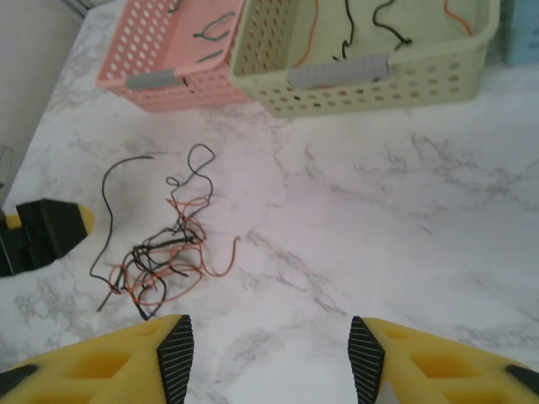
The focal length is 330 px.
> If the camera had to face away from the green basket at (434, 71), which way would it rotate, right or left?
Left
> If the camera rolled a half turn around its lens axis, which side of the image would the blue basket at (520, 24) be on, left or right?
Left
